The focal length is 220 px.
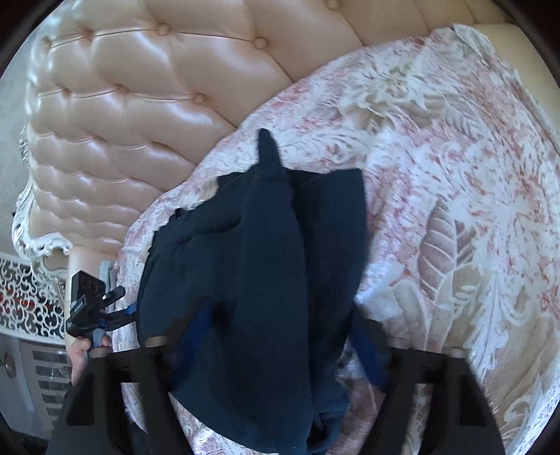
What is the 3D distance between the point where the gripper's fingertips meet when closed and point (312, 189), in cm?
7.1

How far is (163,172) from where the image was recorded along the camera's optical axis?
16.27 inches

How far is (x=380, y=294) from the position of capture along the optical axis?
0.359ft

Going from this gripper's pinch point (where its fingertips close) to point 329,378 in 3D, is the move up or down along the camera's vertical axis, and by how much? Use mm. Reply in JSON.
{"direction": "down", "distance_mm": 37}

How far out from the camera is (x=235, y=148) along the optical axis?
27.5cm

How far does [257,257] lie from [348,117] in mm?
148

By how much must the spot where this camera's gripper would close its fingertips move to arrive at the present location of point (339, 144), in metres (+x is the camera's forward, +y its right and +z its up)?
(0.030, 0.050, 0.114)

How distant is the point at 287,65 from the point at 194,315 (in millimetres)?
347

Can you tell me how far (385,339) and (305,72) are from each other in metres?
0.35

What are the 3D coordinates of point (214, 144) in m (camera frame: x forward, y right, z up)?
(0.367, -0.118, 0.179)

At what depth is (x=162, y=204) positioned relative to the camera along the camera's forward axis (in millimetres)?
421

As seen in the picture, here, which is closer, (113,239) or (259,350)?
(259,350)

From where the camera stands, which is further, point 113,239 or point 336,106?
point 113,239

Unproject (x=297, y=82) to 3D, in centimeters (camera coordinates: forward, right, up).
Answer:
(26.4, 3.0, 23.9)

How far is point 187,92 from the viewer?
26.5 centimetres

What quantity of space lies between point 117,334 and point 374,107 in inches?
22.97

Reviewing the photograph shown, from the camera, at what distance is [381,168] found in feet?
0.42

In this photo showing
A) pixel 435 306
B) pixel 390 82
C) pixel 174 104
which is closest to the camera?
pixel 435 306

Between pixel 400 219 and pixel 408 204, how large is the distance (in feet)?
0.04

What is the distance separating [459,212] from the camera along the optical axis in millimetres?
91

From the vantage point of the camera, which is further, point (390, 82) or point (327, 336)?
point (390, 82)

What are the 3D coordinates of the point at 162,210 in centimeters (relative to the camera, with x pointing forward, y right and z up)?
(40.5, -24.0, 6.1)

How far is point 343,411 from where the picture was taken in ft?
0.29

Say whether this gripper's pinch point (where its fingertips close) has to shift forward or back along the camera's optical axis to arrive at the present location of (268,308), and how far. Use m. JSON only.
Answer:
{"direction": "back", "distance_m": 0.024}

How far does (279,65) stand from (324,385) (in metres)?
0.38

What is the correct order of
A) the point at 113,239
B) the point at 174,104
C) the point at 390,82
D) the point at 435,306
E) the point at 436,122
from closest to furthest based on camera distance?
the point at 435,306 → the point at 436,122 → the point at 390,82 → the point at 174,104 → the point at 113,239

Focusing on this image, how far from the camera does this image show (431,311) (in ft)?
0.29
